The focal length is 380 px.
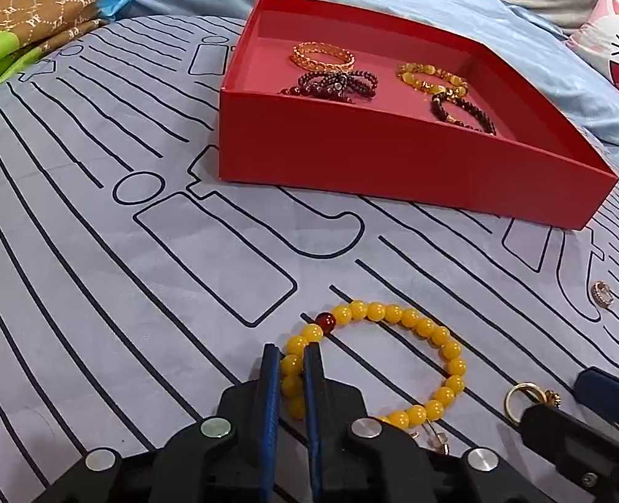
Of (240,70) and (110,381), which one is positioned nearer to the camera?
(110,381)

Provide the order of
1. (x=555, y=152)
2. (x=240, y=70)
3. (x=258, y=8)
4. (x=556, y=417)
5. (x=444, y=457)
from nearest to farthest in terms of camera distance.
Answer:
(x=444, y=457) → (x=556, y=417) → (x=240, y=70) → (x=555, y=152) → (x=258, y=8)

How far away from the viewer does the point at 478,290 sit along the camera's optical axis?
0.546ft

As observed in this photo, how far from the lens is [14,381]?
0.098m

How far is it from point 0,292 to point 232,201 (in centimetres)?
11.4

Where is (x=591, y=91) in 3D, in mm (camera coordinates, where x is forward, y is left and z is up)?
(460, -476, 267)

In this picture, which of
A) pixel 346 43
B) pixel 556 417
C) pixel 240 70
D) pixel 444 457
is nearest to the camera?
pixel 444 457

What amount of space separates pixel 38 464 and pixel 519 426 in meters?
0.169

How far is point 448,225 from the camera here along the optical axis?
190mm

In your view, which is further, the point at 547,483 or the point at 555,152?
the point at 555,152

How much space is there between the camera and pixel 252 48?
0.282 m

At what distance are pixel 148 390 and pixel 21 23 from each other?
0.353 m

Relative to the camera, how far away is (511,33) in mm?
585

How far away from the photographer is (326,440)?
0.077 meters

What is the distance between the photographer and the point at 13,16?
9.13 inches

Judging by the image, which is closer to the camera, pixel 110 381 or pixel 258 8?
pixel 110 381

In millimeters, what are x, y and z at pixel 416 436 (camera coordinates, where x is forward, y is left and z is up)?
(117, -38, -65)

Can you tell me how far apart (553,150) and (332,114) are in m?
0.202

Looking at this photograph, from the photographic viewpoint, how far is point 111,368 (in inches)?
4.42

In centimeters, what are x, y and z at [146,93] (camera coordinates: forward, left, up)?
(22.8, 11.1, 11.0)

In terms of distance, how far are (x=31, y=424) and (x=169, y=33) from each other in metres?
0.363

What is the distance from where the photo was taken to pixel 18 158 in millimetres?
167

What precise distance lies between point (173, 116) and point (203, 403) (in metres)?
0.174
